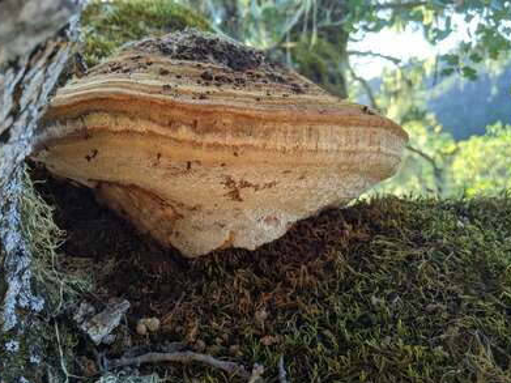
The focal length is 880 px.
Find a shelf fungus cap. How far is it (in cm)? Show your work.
Position in the image: (213, 141)
Endpoints: (43, 123), (399, 160)
Apparent span = sqrt((399 - 43)^2 + (160 - 123)^2) = 358 px
Physical span ≈ 20.6 cm
Depth = focal length * physical span / apparent span = 880 * 20.6 / 358 = 50.6 cm
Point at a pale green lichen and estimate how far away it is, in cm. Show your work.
Position in the image: (47, 250)
Endpoints: (24, 173), (63, 305)
Apparent span = sqrt((63 - 24)^2 + (305 - 173)^2) = 138 px
Physical span ≈ 8.4 cm
Depth = focal length * physical span / apparent span = 880 * 8.4 / 138 = 53.6 cm
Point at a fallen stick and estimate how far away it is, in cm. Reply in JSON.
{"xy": [229, 367], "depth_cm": 50.8}
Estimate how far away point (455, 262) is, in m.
0.55
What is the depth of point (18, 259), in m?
0.49
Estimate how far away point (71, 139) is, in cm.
51.3
